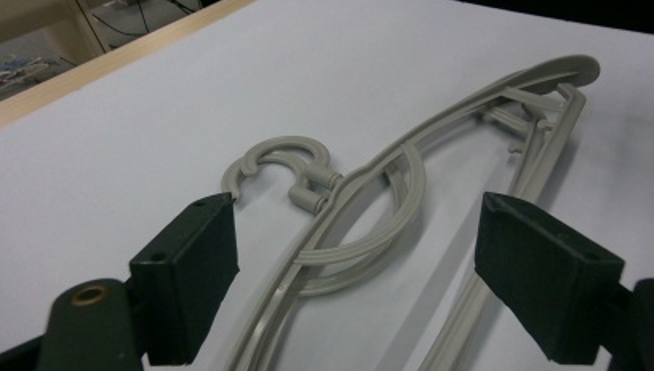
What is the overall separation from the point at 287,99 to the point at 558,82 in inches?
9.08

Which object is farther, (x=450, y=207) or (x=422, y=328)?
(x=450, y=207)

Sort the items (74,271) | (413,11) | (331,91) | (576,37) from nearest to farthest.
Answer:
1. (74,271)
2. (331,91)
3. (576,37)
4. (413,11)

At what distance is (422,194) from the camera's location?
0.224 metres

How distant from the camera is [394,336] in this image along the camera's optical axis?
0.181 metres

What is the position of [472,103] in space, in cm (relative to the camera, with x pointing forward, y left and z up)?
(28.1, -11.8, 6.7)

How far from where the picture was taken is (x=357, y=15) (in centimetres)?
45.1

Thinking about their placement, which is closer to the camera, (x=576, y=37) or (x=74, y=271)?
(x=74, y=271)

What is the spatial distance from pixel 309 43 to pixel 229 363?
1.136 ft

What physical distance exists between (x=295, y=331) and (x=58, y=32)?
6.565 feet

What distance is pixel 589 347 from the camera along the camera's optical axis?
7.0 cm

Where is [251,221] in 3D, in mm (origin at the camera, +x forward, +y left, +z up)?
(233, 50, -24)

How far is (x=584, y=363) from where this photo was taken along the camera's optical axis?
0.071m

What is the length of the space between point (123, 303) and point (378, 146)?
0.789 ft

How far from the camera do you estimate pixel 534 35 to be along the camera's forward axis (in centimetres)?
38.9

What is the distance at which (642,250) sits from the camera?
207mm

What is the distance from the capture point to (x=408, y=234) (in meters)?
0.224

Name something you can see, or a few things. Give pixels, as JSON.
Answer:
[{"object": "hanger", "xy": [366, 181]}]
